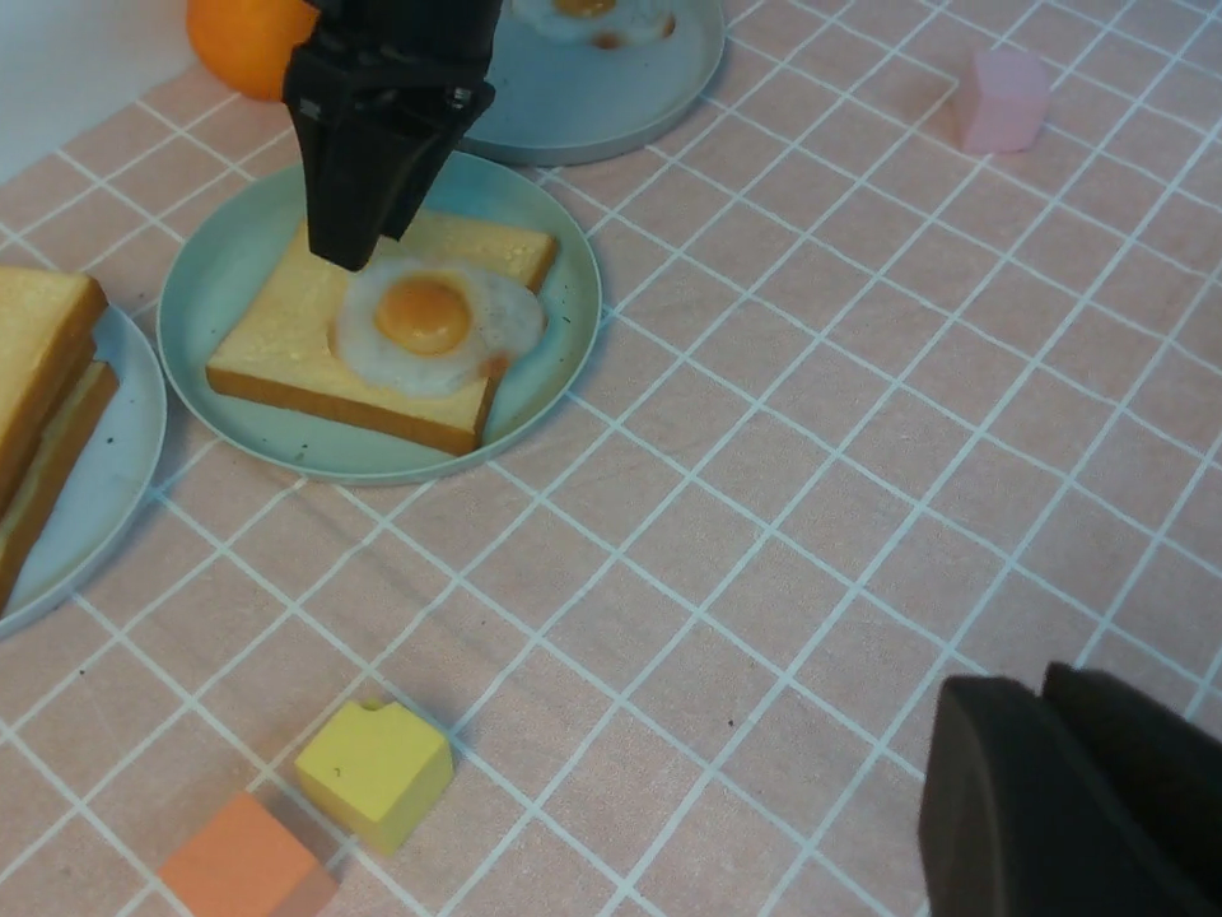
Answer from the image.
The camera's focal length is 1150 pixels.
<question>depth of the pink cube at pixel x=1002, y=97</question>
<answer>~54.9 centimetres.</answer>
<question>depth of the orange yolk at pixel x=425, y=320</question>
<answer>~47.5 centimetres.</answer>
<question>depth of the orange cube at pixel x=245, y=874</question>
<answer>~34.8 centimetres.</answer>
<question>depth of the mint-green plate</question>
<answer>~52.5 centimetres.</answer>
<question>Could a parallel gripper set to 9.9 centimetres close around the pink cube at pixel x=1002, y=97? Write 1 for yes and 0 for no.</question>
<answer>1</answer>
